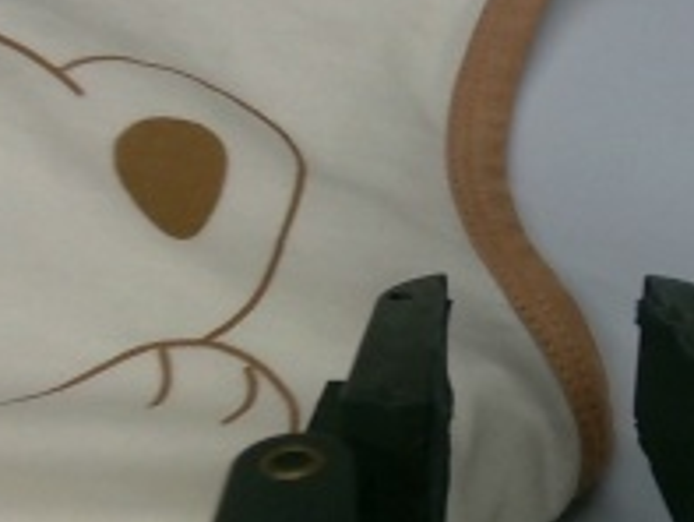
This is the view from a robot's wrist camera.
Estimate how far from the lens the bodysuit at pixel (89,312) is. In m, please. 0.122 m
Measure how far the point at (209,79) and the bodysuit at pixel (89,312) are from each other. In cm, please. 5.6 cm
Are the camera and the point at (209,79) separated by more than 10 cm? yep
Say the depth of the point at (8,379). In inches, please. 4.5 in
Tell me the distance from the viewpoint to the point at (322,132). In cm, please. 15.6 cm
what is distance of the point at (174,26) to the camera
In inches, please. 6.5 in
